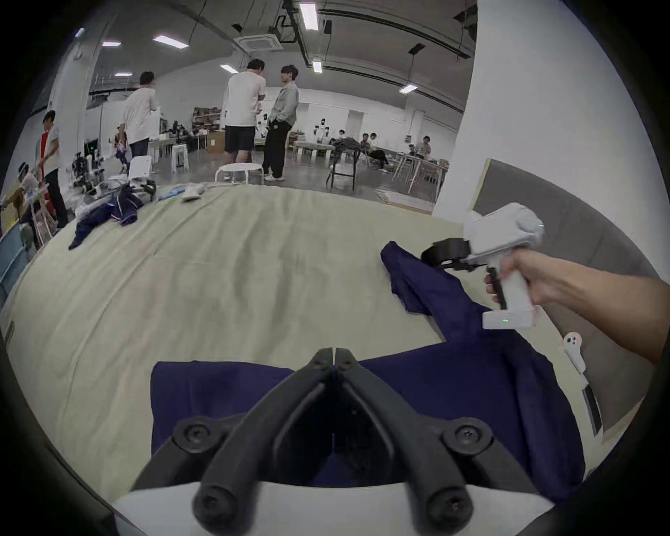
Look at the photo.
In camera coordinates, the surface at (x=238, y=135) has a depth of 1.912m.
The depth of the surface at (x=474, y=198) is 0.812m.
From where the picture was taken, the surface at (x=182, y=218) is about 0.427m away.
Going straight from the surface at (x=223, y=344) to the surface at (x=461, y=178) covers 1.407m.
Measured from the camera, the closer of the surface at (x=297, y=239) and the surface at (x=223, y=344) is the surface at (x=223, y=344).
